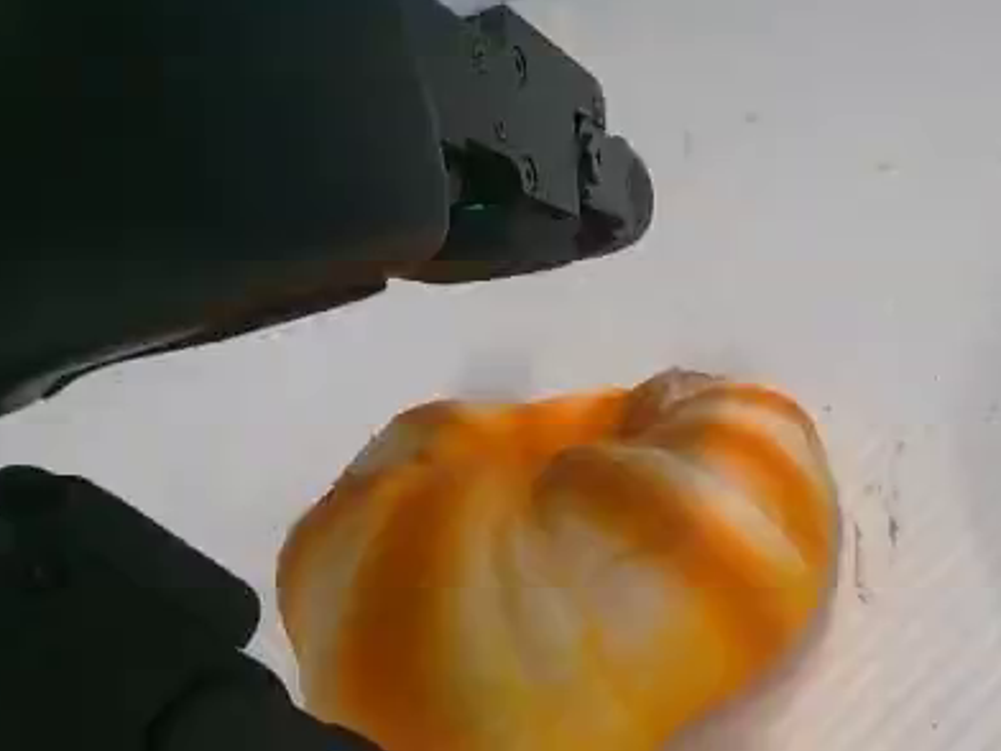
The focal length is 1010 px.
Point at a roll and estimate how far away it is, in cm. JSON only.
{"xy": [578, 586], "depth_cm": 16.5}
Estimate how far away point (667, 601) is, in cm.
16.3
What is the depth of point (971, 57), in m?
0.294
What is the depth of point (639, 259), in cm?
29.7
